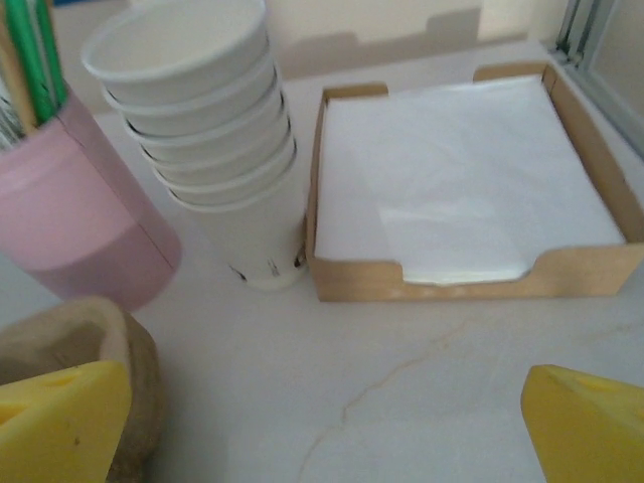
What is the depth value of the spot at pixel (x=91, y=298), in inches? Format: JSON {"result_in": 9.4}
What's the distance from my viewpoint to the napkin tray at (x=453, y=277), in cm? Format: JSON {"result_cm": 25.8}
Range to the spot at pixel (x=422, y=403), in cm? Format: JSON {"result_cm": 24.1}
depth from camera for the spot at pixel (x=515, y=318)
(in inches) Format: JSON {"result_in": 10.4}
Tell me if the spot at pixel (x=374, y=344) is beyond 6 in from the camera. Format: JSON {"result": true}
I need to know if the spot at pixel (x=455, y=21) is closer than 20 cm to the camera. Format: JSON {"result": false}
